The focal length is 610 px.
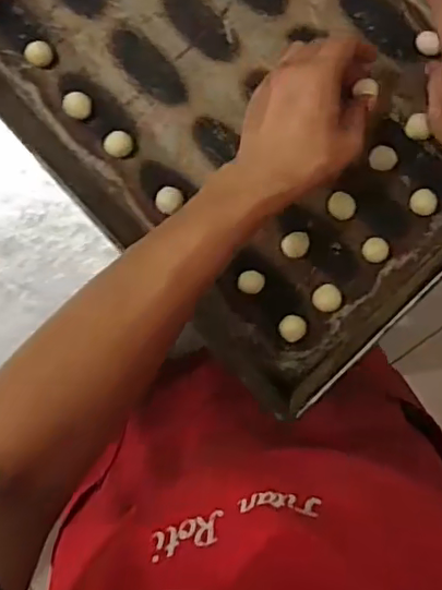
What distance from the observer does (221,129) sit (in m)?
0.540

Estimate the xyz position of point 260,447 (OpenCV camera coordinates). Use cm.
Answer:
(3.3, 11.1, 49.2)

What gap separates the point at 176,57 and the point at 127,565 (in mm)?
402

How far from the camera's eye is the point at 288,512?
0.346m

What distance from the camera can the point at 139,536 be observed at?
1.234 ft

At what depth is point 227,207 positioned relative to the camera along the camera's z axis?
405 mm

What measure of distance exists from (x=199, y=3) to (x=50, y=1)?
0.451 ft

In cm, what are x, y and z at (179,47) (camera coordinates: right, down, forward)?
(-3.8, -23.0, 53.6)

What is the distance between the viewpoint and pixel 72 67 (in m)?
0.548

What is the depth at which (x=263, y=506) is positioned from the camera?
35.4 cm

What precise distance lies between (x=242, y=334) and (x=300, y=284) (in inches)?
2.73

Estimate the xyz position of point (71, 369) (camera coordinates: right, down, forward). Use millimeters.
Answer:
(-83, 38, 369)

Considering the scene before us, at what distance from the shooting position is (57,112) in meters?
0.547

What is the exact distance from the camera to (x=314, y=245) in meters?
0.547

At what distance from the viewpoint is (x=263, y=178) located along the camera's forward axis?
1.355 feet
